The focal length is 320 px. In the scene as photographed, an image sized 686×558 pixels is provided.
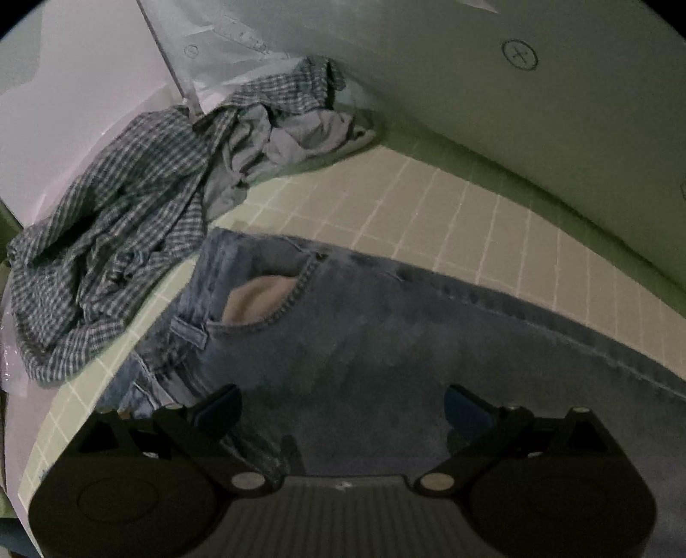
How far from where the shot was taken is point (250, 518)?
48 mm

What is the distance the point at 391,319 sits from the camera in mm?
229

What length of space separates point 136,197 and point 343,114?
0.906 ft

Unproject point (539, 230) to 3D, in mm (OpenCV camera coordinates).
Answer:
(208, -85, 288)

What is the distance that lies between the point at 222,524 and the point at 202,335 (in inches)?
8.02

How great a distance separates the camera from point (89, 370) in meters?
0.250

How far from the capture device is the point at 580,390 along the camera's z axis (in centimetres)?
19.7

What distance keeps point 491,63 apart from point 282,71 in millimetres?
335

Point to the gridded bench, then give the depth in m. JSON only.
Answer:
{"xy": [450, 215], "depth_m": 0.305}

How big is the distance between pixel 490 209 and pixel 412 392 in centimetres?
22.2

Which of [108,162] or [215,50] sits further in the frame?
[215,50]

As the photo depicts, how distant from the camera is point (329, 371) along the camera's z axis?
212mm

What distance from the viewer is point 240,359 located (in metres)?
0.215

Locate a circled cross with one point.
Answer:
[520,55]

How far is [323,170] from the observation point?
35.8 cm

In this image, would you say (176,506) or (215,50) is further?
(215,50)

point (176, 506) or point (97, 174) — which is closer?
point (176, 506)

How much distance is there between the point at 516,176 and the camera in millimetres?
330

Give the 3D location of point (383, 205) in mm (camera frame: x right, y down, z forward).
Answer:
(41, -108, 317)

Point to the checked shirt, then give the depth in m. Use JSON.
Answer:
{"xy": [116, 241], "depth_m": 0.282}
